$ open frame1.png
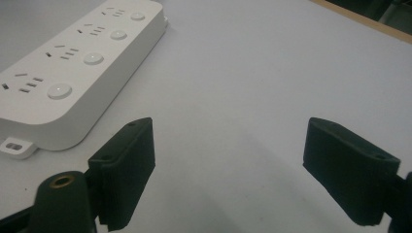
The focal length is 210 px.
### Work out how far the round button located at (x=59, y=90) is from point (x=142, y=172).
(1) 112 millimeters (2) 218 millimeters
(1)

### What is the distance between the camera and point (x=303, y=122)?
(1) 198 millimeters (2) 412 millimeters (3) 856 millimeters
(1)

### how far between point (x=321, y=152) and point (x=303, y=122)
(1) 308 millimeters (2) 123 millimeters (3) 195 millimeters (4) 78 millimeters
(2)

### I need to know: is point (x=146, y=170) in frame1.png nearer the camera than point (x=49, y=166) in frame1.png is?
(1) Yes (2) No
(1)

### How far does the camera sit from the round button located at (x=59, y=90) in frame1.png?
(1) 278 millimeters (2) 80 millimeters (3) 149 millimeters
(3)

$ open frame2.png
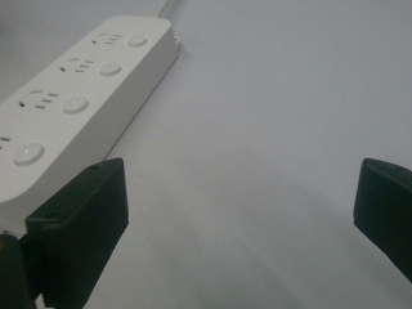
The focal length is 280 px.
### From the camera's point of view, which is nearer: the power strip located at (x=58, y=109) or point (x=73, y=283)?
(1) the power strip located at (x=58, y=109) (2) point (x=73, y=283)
(2)

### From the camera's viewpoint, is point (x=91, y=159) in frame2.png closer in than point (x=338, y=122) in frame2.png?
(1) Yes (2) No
(1)

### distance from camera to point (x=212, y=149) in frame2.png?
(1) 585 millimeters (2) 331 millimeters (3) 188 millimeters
(3)

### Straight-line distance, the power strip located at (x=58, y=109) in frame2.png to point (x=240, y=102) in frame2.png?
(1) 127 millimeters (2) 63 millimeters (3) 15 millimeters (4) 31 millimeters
(1)

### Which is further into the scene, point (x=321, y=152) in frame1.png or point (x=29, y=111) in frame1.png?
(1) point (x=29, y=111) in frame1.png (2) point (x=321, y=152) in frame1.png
(1)

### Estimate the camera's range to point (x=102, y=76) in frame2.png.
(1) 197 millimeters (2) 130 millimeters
(1)

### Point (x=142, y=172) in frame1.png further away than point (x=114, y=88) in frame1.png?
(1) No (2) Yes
(1)

